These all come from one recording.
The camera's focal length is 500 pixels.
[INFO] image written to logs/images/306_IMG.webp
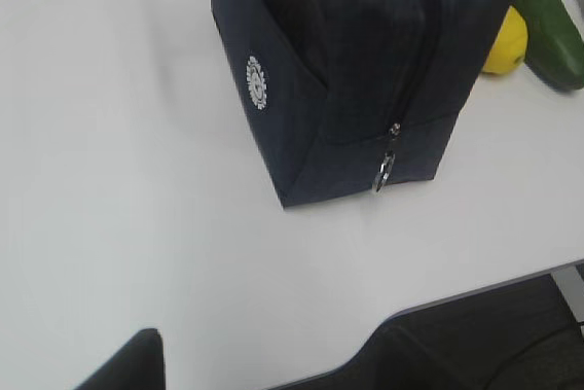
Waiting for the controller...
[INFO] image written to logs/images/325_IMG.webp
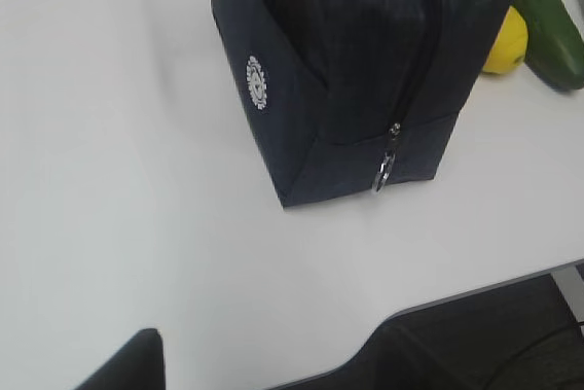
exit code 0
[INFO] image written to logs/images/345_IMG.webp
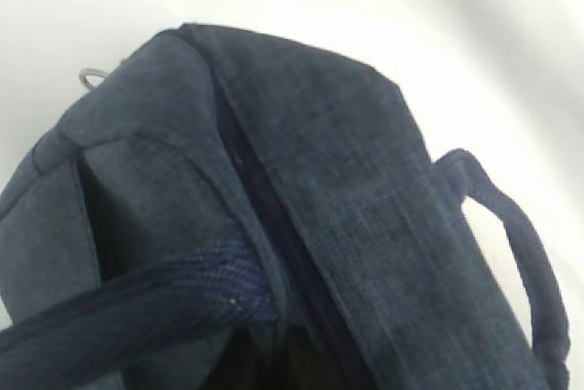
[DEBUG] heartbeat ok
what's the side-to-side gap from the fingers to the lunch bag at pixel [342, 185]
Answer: Roughly 1.8 cm right for the lunch bag at pixel [342, 185].
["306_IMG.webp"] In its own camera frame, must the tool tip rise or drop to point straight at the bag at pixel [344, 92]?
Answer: Needs to go up.
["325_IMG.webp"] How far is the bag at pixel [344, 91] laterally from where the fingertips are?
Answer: Should be 3.8 cm right.
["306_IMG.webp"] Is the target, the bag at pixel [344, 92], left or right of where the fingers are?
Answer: Confirmed: right.
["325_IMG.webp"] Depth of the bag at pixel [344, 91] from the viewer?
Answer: Estimated at 25.1 cm.
